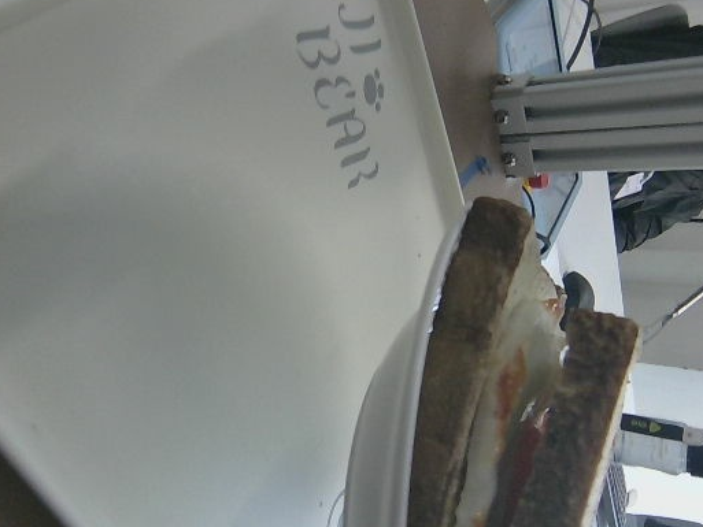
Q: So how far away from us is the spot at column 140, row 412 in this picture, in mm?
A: The depth is 204 mm.
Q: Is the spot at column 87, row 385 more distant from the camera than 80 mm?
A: yes
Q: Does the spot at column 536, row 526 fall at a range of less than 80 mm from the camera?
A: no
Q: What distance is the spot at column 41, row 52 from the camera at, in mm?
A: The spot at column 41, row 52 sits about 172 mm away.
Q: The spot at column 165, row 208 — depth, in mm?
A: That's 210 mm.
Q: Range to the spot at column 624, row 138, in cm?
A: Maybe 41.0 cm.
